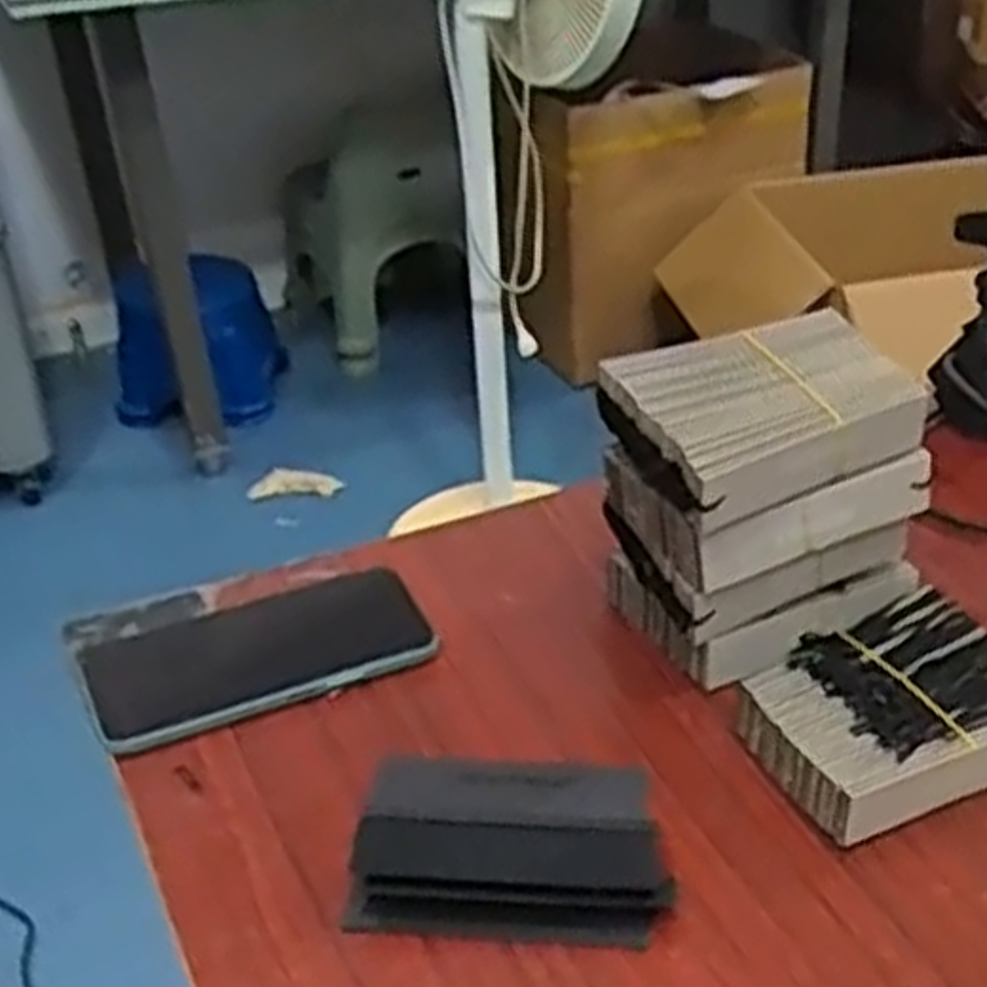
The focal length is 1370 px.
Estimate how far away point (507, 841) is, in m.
0.578
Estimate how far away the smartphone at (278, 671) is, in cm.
68.0
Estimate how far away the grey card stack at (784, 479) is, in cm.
68.1
